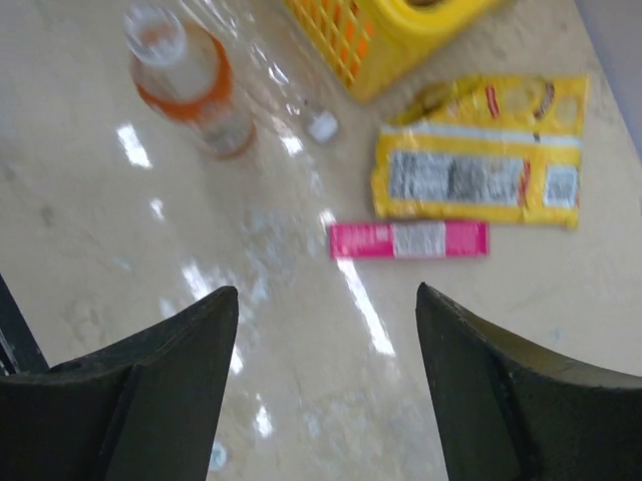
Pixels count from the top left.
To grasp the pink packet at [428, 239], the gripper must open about 0.036 m.
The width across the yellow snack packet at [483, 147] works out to 0.145 m.
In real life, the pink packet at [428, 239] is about 0.169 m long.
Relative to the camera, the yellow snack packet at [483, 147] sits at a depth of 0.411 m.
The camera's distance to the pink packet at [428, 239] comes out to 0.409 m.
